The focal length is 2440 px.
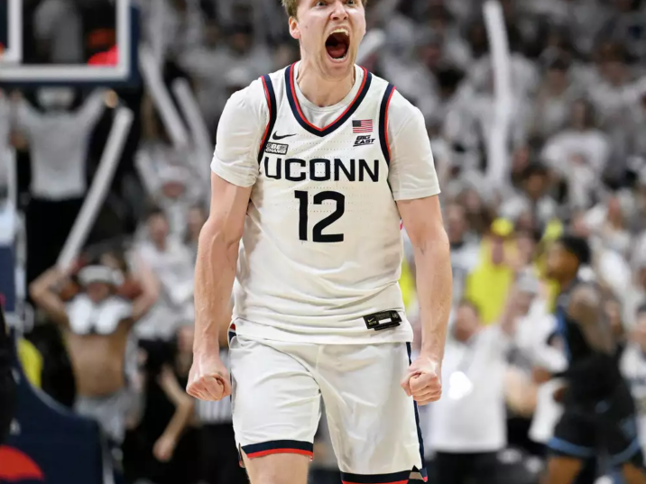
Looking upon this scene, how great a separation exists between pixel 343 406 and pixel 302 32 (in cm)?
132

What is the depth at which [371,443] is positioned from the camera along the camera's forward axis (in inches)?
333

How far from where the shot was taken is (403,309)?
8922 millimetres

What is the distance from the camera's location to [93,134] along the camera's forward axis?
24.2 m

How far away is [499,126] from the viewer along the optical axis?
79.3 feet

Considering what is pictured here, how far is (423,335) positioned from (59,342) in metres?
11.4

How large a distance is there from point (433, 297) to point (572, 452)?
25.0 feet

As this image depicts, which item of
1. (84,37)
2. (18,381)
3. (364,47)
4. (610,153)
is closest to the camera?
(18,381)

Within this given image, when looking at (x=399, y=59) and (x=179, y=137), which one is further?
(x=399, y=59)

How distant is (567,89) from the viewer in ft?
93.2

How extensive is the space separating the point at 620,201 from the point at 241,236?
50.8ft

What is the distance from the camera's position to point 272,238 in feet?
28.4

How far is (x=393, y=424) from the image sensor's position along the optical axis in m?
8.53

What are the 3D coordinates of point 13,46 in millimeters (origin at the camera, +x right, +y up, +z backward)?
(-2264, 1435, -17850)

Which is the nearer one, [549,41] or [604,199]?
[604,199]

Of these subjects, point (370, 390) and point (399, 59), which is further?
point (399, 59)

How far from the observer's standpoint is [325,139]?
852cm

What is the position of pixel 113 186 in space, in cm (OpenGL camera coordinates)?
(-218, 58, -2528)

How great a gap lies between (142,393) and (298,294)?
9.36 metres

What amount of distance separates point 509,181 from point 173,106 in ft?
12.7

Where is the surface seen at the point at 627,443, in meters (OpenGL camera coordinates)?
(2.04, -1.36, -16.32)

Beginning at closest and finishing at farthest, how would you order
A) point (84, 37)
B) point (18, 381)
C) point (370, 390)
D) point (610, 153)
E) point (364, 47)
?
point (370, 390)
point (18, 381)
point (84, 37)
point (364, 47)
point (610, 153)

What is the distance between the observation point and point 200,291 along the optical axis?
28.1 ft
